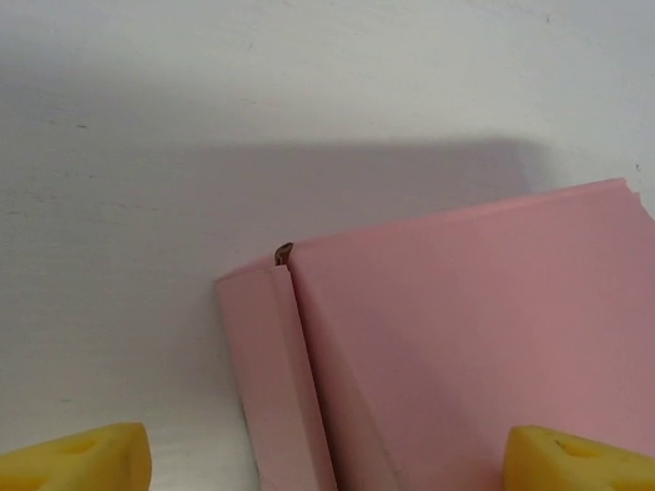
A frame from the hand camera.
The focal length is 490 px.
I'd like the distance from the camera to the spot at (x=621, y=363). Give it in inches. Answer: 4.9 inches
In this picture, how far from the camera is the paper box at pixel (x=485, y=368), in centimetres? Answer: 10.4 centimetres
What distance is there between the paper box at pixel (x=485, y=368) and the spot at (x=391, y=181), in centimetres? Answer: 8.3 centimetres
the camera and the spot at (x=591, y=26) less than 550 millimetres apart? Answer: yep
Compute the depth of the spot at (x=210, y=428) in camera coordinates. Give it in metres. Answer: 0.127 metres
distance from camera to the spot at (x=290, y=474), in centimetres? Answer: 11.1 centimetres
